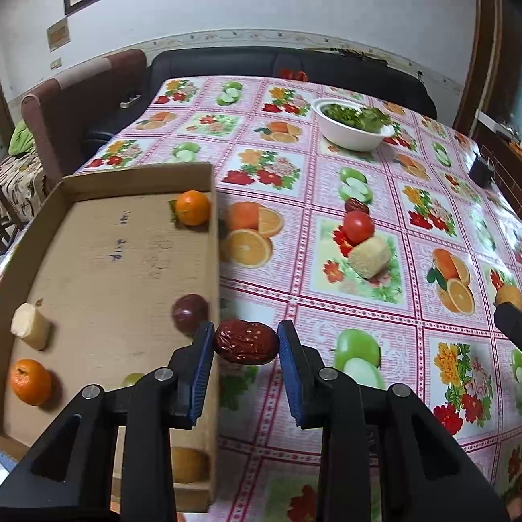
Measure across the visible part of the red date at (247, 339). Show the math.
True size ≈ 2.0 cm
Edge pixels: (243, 364), (250, 322)
Apparent size = √((250 - 243)² + (364 - 322)²) = 43 px
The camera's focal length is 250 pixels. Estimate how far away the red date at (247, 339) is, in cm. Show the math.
Distance = focal length × true size / apparent size = 250 × 2.0 / 43 = 11.6 cm
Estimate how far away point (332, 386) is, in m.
0.072
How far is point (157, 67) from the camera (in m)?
1.147
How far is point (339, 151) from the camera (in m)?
0.347
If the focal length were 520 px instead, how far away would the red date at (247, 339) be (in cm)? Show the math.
Distance = focal length × true size / apparent size = 520 × 2.0 / 43 = 24.2 cm
